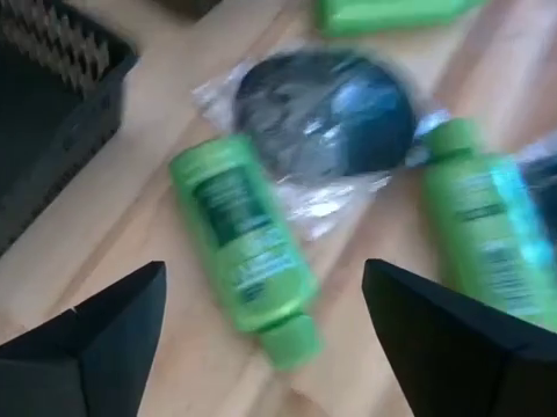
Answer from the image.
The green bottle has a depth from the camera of 0.15 m.
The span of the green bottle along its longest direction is 0.10 m.
